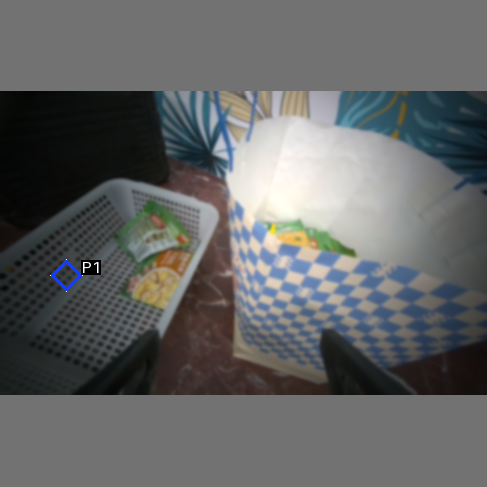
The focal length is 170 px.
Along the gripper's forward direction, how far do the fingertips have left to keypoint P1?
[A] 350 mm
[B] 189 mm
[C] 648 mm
[B]

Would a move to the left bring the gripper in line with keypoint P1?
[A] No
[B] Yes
[B]

